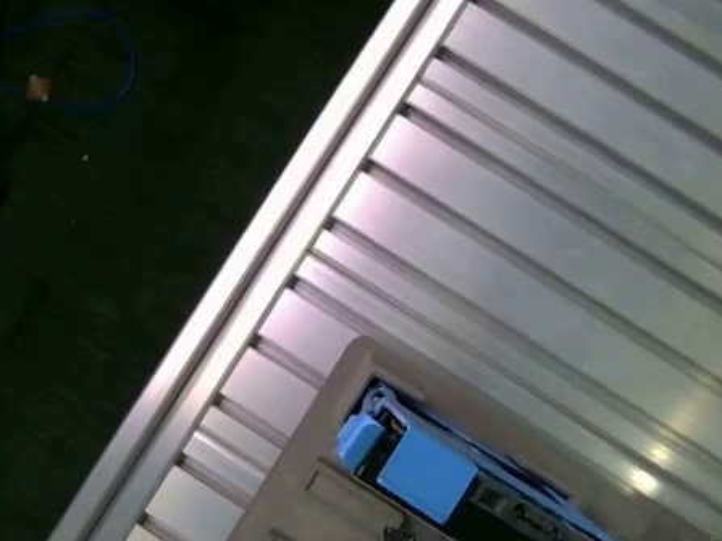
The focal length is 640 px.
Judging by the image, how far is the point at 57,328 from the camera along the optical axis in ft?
3.90

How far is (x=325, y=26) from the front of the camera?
48.05 inches

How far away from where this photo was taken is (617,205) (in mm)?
367

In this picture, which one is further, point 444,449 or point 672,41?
point 672,41

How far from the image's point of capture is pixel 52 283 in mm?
1196

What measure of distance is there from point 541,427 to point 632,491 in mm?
63

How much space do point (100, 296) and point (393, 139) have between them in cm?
96.6

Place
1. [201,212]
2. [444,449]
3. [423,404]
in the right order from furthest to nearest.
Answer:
[201,212] > [423,404] > [444,449]

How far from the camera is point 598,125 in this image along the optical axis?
36.9 cm

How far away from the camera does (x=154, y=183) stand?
1.21 m

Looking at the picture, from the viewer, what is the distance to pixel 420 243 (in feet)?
1.21

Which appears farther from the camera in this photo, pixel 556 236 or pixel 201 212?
pixel 201 212

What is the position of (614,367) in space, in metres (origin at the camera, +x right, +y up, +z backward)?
(0.144, -0.055, -0.358)

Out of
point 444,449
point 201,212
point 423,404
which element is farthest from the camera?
point 201,212

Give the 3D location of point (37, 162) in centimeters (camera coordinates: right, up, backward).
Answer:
(-61.0, 20.4, -121.9)

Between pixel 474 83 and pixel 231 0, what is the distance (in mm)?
999

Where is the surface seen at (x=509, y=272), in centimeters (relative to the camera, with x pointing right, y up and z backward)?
(8.5, -0.1, -36.5)

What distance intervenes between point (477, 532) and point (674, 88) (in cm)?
29.1

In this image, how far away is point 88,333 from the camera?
1185 mm

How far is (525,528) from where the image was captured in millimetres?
204

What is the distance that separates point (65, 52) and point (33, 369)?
1.977 feet

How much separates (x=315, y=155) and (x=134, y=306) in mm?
913

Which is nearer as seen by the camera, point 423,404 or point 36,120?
point 423,404
